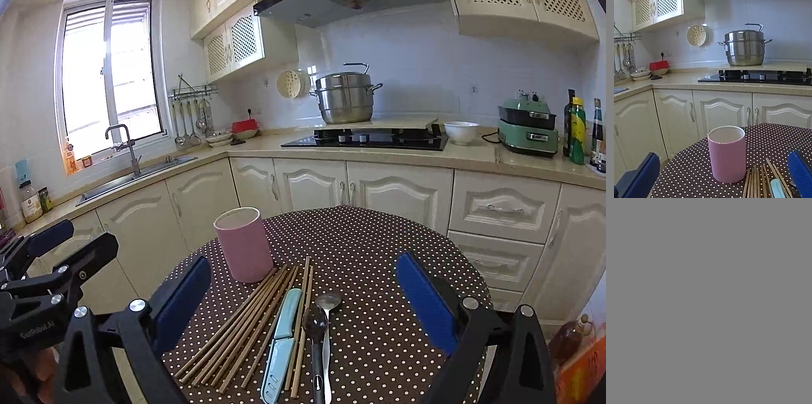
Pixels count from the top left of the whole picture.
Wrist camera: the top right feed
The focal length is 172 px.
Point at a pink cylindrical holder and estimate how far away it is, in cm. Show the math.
Location: (727, 154)
Edges: (709, 155), (745, 153)
Size in pixels = sqrt((745 - 709)**2 + (155 - 153)**2) = 36 px
Actual size ~ 7.0 cm
Distance = focal length * actual size / size in pixels = 172 * 7.0 / 36 = 33.4 cm
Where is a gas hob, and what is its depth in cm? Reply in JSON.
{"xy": [761, 78], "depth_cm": 92.4}
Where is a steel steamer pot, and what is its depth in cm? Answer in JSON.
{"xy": [745, 45], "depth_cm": 95.8}
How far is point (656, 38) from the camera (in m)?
1.618
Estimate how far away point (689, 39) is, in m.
1.422
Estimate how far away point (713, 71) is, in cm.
133.7
